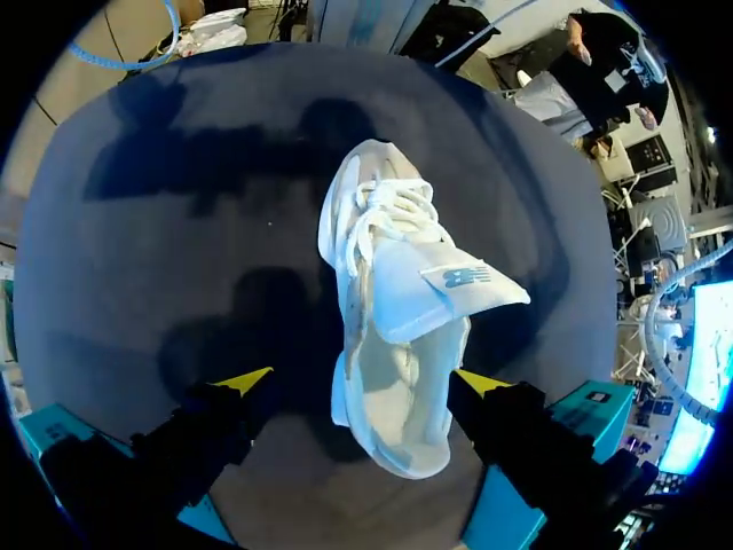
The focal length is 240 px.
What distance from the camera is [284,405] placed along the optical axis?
209 millimetres

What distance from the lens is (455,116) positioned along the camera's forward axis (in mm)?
301

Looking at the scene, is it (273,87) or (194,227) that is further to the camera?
(273,87)

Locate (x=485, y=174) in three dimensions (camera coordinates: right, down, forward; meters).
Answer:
(0.177, -0.155, 0.299)

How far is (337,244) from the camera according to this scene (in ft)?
0.578

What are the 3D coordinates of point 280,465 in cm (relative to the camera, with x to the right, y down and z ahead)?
(-9.3, 20.4, 19.8)

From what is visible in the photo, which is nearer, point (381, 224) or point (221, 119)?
point (381, 224)

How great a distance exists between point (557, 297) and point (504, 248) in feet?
0.522

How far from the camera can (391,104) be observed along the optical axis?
0.274 metres

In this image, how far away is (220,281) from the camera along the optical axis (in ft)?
0.675

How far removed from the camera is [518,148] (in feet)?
1.101

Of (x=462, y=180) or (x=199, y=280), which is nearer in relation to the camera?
(x=199, y=280)

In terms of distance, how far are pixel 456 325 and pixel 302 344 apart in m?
0.142

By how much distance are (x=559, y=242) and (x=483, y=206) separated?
0.205m

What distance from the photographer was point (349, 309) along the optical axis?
13.2 cm

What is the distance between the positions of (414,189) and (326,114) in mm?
179

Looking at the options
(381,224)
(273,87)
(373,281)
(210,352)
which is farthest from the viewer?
(273,87)

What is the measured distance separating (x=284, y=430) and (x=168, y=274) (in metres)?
0.201

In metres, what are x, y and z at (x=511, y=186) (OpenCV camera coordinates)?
(0.234, -0.150, 0.313)

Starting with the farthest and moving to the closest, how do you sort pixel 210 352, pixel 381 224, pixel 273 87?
pixel 273 87, pixel 210 352, pixel 381 224

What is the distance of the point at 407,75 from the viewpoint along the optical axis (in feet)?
0.955

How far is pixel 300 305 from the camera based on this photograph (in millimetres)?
223

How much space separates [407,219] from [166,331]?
9.94 inches
